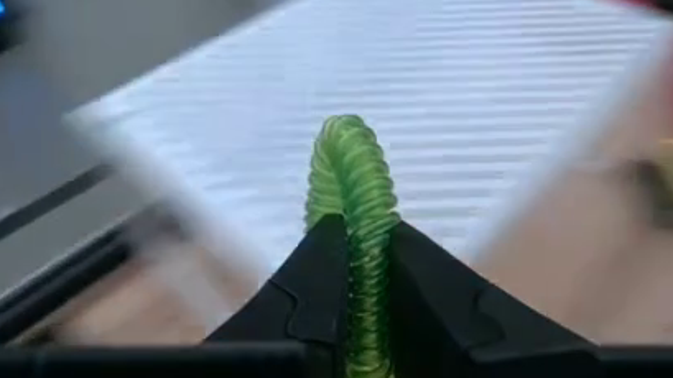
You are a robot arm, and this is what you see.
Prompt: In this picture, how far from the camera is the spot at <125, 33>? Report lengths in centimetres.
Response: 221.7 cm, roughly.

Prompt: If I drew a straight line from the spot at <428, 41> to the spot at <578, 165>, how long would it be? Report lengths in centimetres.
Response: I get 20.1 cm.

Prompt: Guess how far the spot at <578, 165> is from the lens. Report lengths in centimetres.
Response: Estimated at 46.8 cm.

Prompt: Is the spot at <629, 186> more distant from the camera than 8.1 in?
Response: yes

